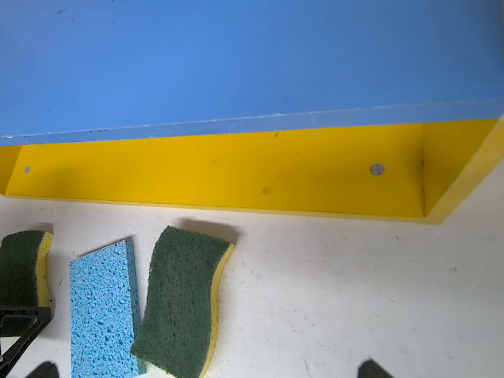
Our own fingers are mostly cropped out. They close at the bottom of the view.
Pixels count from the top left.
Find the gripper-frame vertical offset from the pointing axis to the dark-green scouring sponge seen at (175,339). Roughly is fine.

12 centimeters down

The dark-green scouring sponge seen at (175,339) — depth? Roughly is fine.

25 centimeters

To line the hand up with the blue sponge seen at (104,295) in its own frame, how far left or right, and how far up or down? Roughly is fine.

11 centimeters left; 12 centimeters down

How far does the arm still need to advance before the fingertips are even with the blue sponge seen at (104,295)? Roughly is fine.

17 centimeters

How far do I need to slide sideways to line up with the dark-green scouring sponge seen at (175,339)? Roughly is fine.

3 centimeters left

